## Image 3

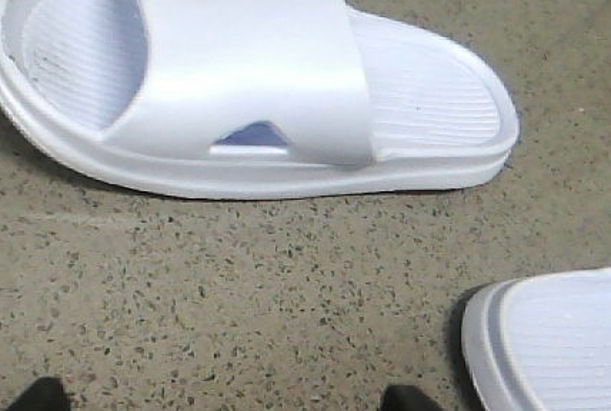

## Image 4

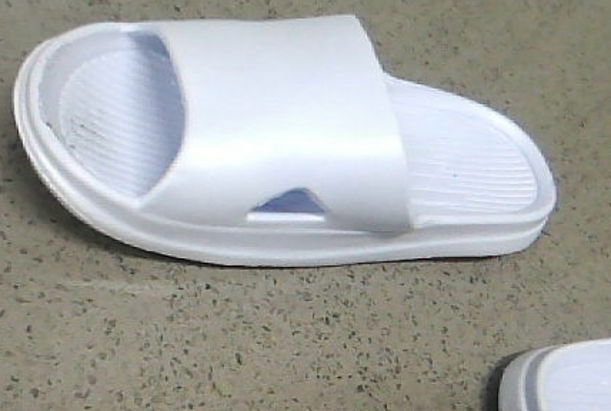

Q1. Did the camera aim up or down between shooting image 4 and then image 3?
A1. Down

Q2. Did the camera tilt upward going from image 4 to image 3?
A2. No

